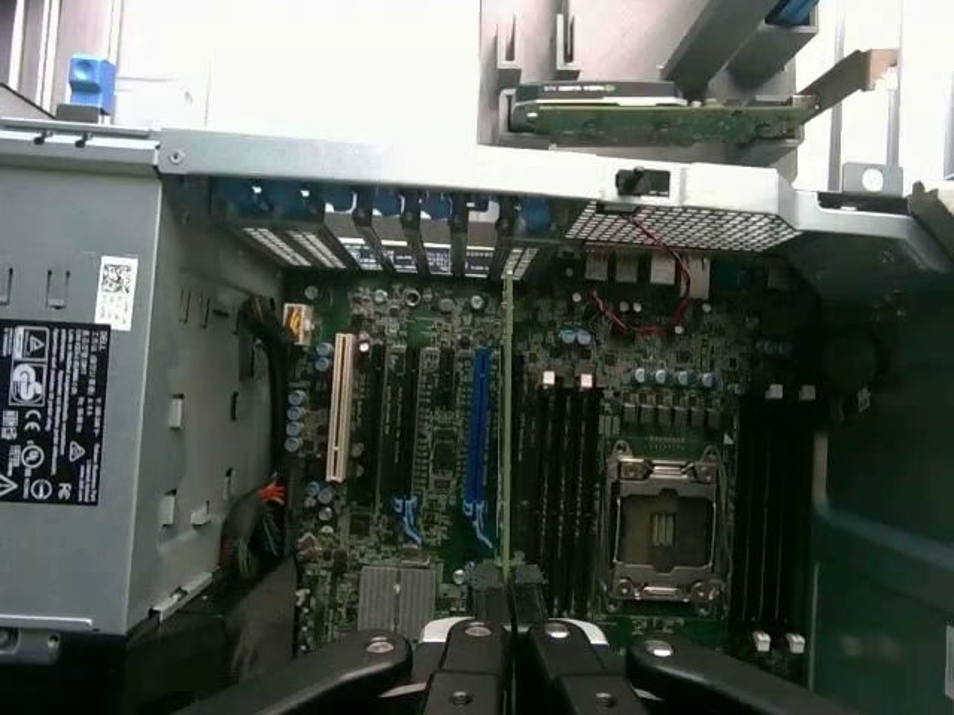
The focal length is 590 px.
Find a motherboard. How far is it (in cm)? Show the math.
Location: (547, 423)
Edges: (288, 455), (737, 448)
Size in pixels = sqrt((737 - 288)**2 + (455 - 448)**2) = 449 px
True size ~ 27.1 cm
Distance from the camera = focal length * true size / size in pixels = 590 * 27.1 / 449 = 35.6 cm
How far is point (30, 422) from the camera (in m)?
0.204
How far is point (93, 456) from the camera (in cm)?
20.5
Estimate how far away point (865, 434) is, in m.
0.319
